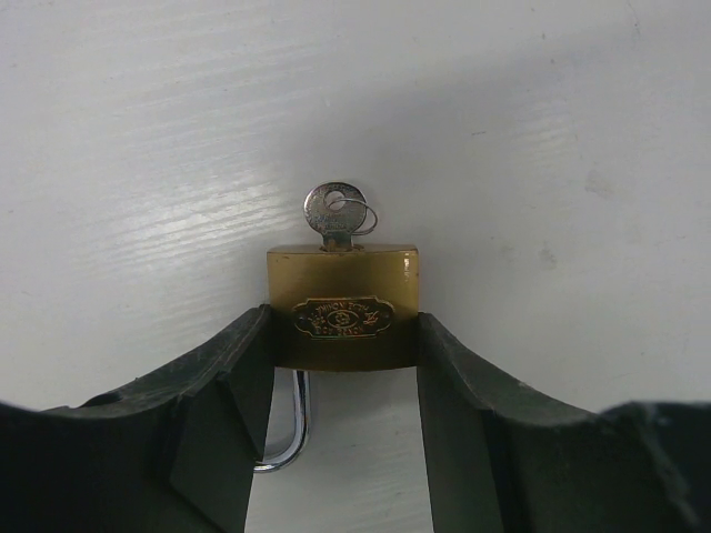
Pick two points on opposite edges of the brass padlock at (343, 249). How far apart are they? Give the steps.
Physical size ~ 5.8 cm
Endpoints: (343, 183), (343, 370)
Apparent size = 370 - 183 = 187 px
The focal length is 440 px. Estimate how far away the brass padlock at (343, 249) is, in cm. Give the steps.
Distance = focal length * physical size / apparent size = 440 * 5.8 / 187 = 13.6 cm
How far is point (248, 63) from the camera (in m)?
0.138
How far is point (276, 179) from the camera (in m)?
0.145
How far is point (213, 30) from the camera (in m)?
0.136
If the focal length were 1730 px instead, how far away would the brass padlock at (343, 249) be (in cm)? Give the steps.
Distance = focal length * physical size / apparent size = 1730 * 5.8 / 187 = 53.7 cm
